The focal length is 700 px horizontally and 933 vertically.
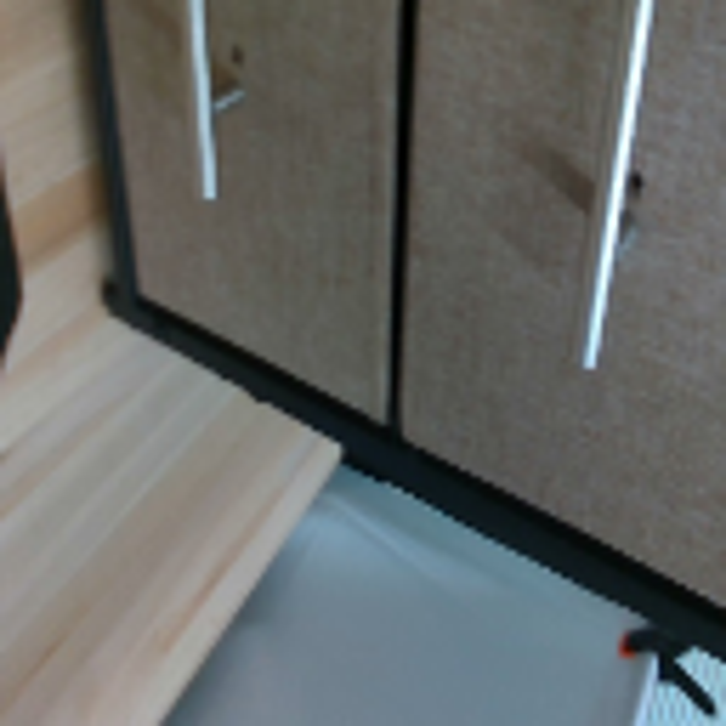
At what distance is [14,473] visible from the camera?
463mm

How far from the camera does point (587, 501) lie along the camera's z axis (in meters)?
0.360

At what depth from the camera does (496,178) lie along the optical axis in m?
0.323

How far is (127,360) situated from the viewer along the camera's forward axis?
0.530 metres

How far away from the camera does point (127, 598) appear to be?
0.581 meters

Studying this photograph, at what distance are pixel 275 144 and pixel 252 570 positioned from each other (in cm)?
44.4

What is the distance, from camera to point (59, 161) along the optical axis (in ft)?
1.475

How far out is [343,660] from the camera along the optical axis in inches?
29.51

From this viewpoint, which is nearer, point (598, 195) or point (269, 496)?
point (598, 195)

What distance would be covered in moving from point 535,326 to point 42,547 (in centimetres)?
36.2

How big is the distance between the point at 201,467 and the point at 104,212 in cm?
21.2

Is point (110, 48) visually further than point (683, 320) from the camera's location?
Yes

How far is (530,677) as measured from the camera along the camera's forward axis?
75.5cm

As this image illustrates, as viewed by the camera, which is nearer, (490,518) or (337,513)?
(490,518)

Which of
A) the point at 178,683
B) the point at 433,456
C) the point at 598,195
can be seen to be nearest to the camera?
the point at 598,195

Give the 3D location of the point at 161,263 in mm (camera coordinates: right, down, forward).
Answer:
(-133, -48, 461)

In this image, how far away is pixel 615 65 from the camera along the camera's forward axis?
10.74 inches

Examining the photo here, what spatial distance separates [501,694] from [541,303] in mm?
500

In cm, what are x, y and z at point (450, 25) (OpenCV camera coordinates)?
(3.8, -11.0, 30.9)

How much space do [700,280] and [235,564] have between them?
1.739ft

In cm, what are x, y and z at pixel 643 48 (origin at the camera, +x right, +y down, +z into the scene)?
(10.5, -8.8, 26.5)

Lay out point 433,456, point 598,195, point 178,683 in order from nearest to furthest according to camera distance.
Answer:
point 598,195
point 433,456
point 178,683

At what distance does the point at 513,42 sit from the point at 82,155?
29.8 centimetres
